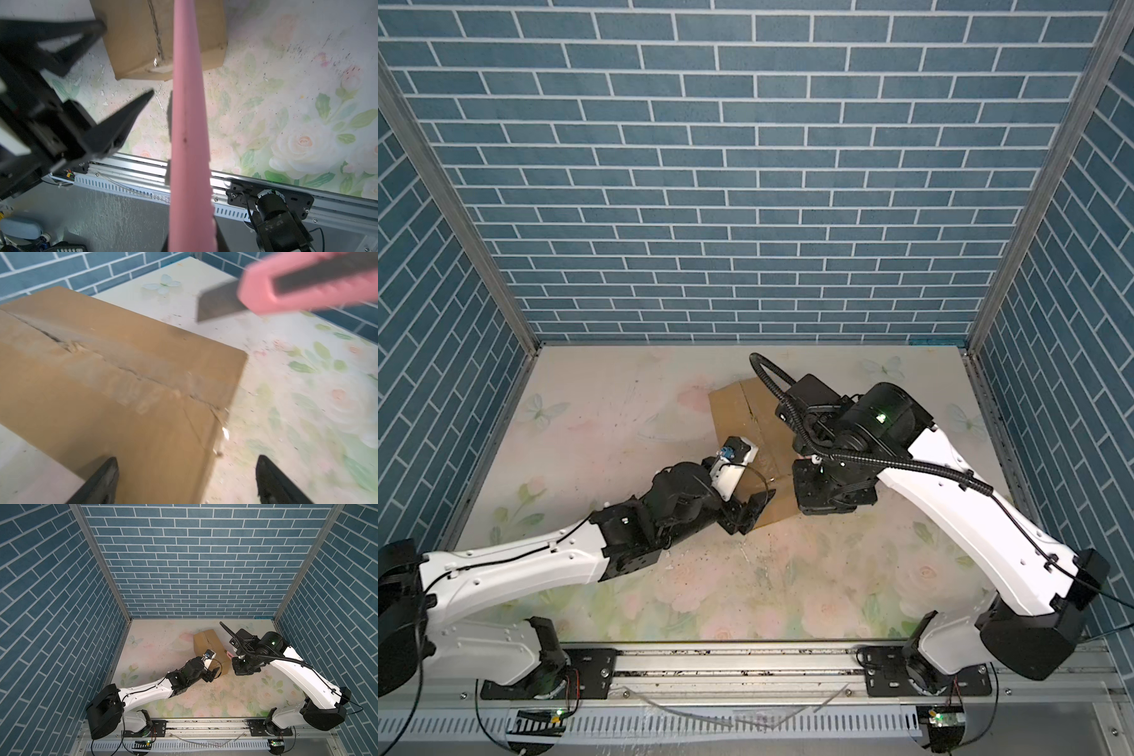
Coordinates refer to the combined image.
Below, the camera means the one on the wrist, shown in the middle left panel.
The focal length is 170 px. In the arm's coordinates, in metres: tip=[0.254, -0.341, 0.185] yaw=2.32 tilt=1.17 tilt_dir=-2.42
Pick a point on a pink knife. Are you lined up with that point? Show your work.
Pink knife: pixel (347, 265)
Where the gripper would land if lowered straight down: (184, 465)
Gap right in the image ≈ 0.056 m
Gap up in the image ≈ 0.044 m
Image right, in the arm's axes = (cos(yaw), sin(yaw)) = (cos(2.32), sin(2.32)) = (-0.681, 0.732)
Image up, in the arm's axes = (-sin(yaw), cos(yaw)) = (-0.732, -0.681)
Move = gap right × image right + gap up × image up = 0.056 × (-0.681, 0.732) + 0.044 × (-0.732, -0.681) = (-0.070, 0.011) m
New position = tip + move = (0.254, -0.341) + (-0.070, 0.011) = (0.184, -0.330) m
Distance to move = √((-0.070)² + 0.011²) = 0.071 m
Lined up (within 0.02 m)? 0.071 ≥ 0.02, so no
